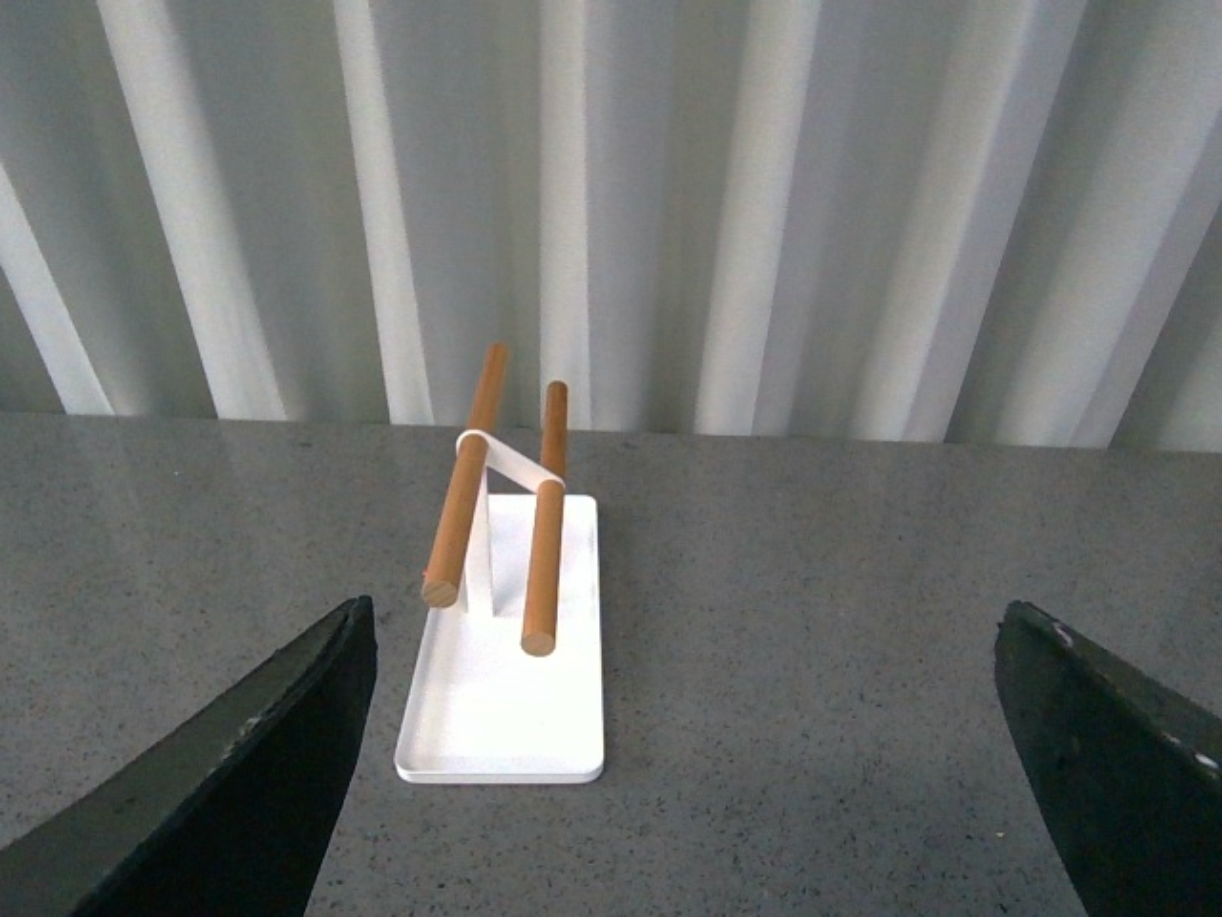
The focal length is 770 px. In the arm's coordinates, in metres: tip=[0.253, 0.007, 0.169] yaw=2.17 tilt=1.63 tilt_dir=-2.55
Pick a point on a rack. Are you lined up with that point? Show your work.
Rack: pixel (501, 631)
Spot straight below the gripper: below the picture
Gap right in the picture ≈ -0.068 m
Gap up in the picture ≈ 0.302 m
Picture right, in the arm's axes = (cos(yaw), sin(yaw)) = (cos(2.17), sin(2.17)) = (-0.564, 0.826)
Picture up, in the arm's axes = (-sin(yaw), cos(yaw)) = (-0.826, -0.564)
Move = gap right · picture right + gap up · picture up = -0.068 · (-0.564, 0.826) + 0.302 · (-0.826, -0.564) = (-0.211, -0.226) m
New position = tip + move = (0.253, 0.007) + (-0.211, -0.226) = (0.042, -0.219) m
Distance to move = √((-0.211)² + (-0.226)²) = 0.309 m
Lined up (within 0.02 m)? 0.309 ≥ 0.02, so no
